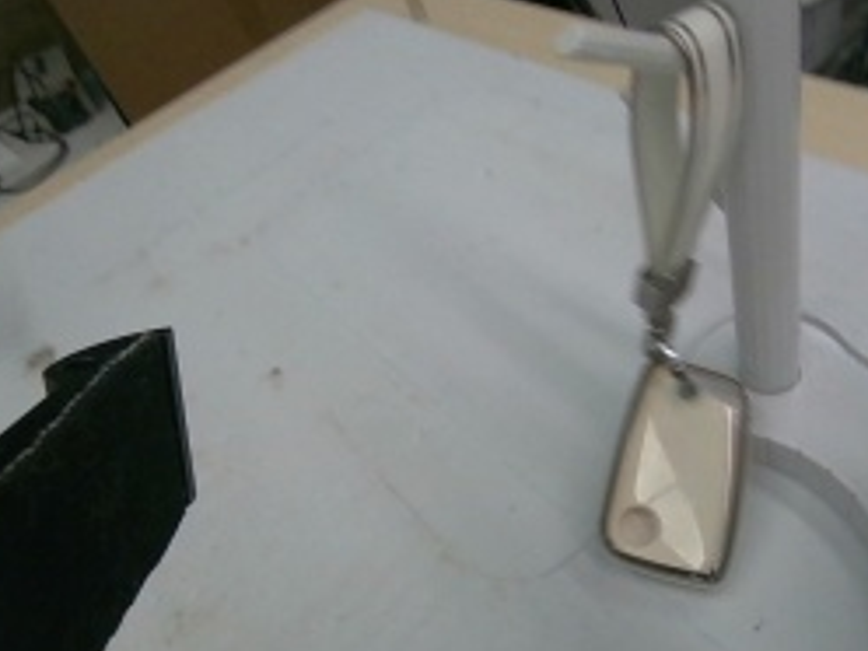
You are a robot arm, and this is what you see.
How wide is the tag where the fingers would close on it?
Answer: about 38mm
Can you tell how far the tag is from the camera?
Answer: about 245mm
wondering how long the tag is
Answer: about 70mm
